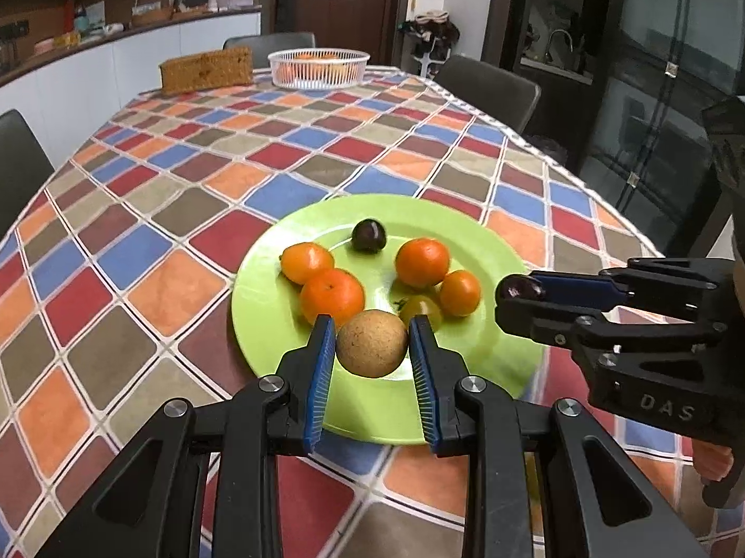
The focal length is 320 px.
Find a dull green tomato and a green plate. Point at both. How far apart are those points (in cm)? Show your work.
Dull green tomato: pixel (417, 305), depth ≈ 19.3 cm
Green plate: pixel (368, 409), depth ≈ 15.1 cm
Offset in the image plane ≈ 5.6 cm
Depth offset = 19.3 − 15.1 = 4.2 cm
Total distance = √(offset in the image plane² + depth offset²) = √(5.6² + 4.2²) = 7.0 cm
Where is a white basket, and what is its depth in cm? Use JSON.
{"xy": [329, 68], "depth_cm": 67.6}
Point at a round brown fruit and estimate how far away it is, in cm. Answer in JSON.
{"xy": [373, 338], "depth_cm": 10.8}
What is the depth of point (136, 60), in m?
1.215
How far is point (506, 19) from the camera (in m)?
1.410
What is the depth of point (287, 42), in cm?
100.8
